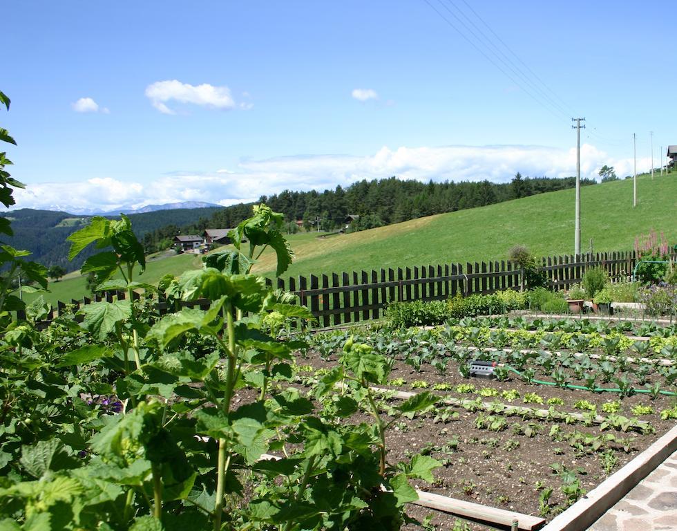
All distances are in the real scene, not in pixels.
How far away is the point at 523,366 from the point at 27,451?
5.69 metres

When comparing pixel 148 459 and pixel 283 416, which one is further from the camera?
pixel 283 416

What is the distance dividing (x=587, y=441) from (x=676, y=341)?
11.2 ft

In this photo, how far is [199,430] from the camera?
1.04 m

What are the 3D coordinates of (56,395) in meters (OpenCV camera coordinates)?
(-0.95, 0.44, 1.91)

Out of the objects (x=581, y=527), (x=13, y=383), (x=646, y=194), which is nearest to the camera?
(x=13, y=383)

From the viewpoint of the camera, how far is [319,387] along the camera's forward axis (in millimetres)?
1554

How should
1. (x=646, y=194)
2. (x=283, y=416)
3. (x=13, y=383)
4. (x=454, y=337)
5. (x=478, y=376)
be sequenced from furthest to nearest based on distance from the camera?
(x=646, y=194)
(x=454, y=337)
(x=478, y=376)
(x=13, y=383)
(x=283, y=416)

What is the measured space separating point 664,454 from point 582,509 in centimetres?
135

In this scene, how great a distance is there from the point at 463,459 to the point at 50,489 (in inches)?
135

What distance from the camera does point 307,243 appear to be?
6122 centimetres

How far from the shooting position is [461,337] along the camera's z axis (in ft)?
25.5

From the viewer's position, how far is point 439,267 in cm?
1257

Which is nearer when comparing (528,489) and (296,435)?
(296,435)

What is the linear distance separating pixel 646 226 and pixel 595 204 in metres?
10.1

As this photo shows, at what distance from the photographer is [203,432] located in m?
1.03

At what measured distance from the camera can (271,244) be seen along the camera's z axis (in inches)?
53.2

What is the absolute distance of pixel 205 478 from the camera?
4.34ft

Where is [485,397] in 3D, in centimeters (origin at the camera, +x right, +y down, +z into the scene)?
(133, 120, 512)

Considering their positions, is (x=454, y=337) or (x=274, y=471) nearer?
(x=274, y=471)

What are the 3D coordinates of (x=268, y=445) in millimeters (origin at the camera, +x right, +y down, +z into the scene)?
(-164, 421, 1319)

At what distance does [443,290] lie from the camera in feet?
44.3

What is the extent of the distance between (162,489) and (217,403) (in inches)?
7.4
